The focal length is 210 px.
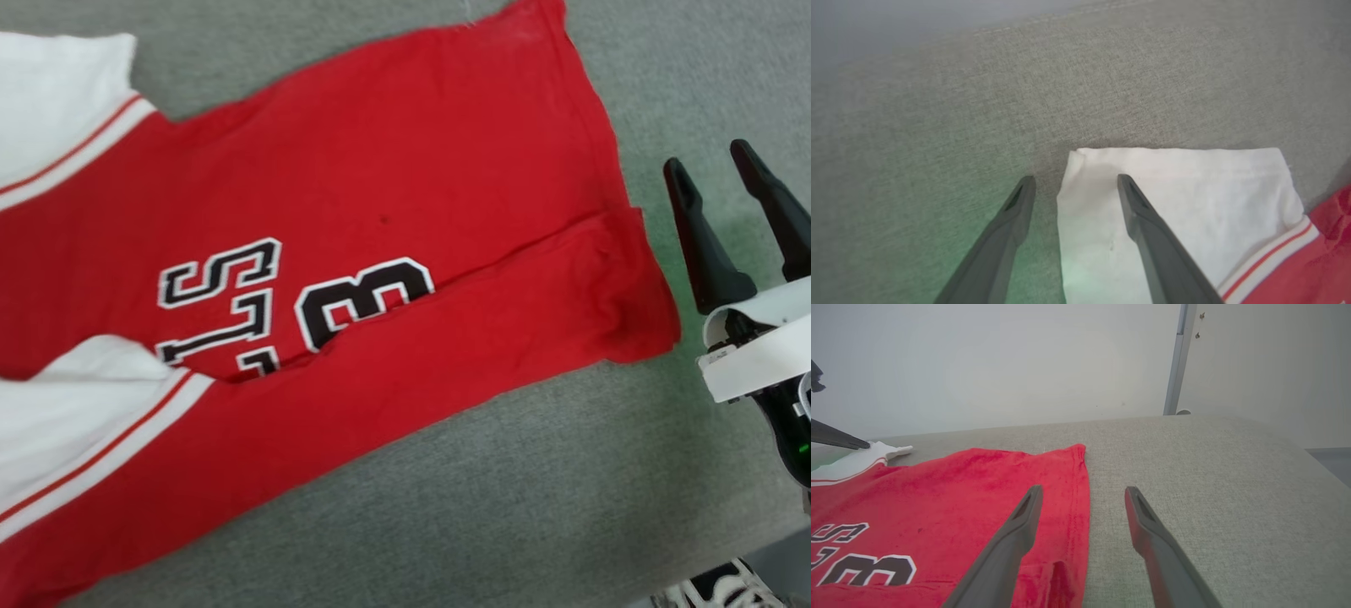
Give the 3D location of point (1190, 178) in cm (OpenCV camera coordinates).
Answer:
(7.5, 2.2, 13.7)

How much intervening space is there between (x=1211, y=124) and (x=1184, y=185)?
0.050 m

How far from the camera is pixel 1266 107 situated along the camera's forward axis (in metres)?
0.157

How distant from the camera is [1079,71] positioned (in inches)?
5.26

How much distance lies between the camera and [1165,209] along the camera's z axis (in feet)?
0.430

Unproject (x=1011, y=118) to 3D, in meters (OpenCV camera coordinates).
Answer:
(-0.040, -0.017, 0.123)

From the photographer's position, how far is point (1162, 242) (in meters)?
0.067

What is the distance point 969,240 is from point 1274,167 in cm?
21.1

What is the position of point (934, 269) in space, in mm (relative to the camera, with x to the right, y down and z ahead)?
(-76, 66, 107)

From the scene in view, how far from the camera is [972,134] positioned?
118 mm

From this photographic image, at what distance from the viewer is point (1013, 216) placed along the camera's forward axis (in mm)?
76

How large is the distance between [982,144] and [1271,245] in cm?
20.2

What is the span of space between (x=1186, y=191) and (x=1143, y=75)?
8.5 centimetres

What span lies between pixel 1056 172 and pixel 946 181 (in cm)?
6.1

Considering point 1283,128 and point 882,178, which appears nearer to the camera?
point 882,178

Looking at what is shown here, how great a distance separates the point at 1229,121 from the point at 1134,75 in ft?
0.256

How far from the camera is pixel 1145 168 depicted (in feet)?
0.436

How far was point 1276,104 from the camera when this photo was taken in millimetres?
160

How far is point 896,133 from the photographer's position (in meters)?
0.111

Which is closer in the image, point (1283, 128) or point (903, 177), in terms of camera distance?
point (903, 177)
